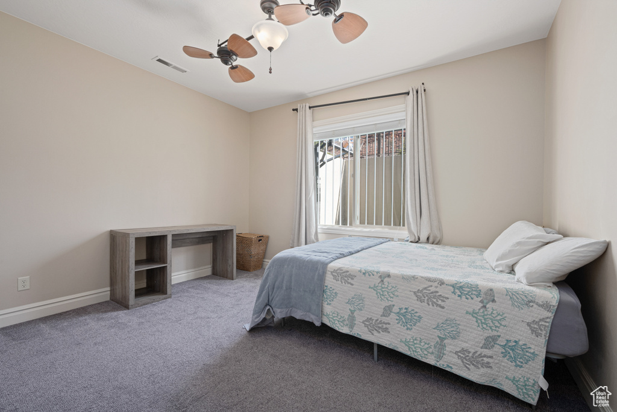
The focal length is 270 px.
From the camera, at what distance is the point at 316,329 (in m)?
2.11

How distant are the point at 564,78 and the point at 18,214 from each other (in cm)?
443

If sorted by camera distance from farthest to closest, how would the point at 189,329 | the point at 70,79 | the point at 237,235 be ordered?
the point at 237,235
the point at 70,79
the point at 189,329

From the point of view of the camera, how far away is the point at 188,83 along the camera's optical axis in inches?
135

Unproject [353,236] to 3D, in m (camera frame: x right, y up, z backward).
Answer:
(0.61, -0.40, -3.55)

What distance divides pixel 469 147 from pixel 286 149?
2.42 metres

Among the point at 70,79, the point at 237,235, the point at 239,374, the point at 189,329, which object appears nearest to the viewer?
the point at 239,374

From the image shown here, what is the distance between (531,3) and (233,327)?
3427mm

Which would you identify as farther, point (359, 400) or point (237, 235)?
point (237, 235)

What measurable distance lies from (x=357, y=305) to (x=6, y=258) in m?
2.84

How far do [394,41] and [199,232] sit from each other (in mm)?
3120

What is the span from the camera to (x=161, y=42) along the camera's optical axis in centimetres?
256

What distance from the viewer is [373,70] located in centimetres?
308

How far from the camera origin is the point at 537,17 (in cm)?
220

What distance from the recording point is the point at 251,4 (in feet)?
6.70

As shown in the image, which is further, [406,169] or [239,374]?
[406,169]

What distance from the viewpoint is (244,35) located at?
2430 millimetres

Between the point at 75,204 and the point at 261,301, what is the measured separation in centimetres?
209

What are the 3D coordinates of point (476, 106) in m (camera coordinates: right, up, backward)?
(1.74, 1.02, -2.74)

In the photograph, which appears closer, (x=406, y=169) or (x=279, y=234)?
(x=406, y=169)

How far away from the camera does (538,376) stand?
1.20 meters

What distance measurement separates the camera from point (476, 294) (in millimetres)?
1358

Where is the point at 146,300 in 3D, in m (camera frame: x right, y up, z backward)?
(-1.60, -0.94, -2.64)
